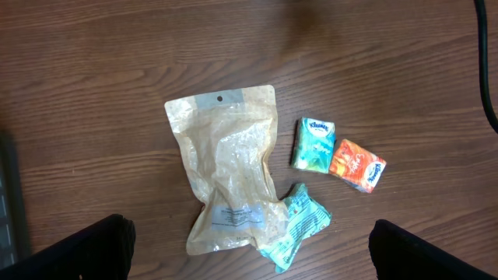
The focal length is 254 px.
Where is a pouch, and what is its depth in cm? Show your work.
Position in the image: (229, 171)
Edges: (218, 92), (238, 246)
Size in the image = √((238 - 218)² + (246 - 92)²) = 155 px
Physical size ≈ 21.4 cm
Depth = focal length × physical size / size in the image = 254 × 21.4 / 155 = 35.1 cm
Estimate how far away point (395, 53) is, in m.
0.405
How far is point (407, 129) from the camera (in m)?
0.401
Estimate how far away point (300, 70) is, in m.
0.392
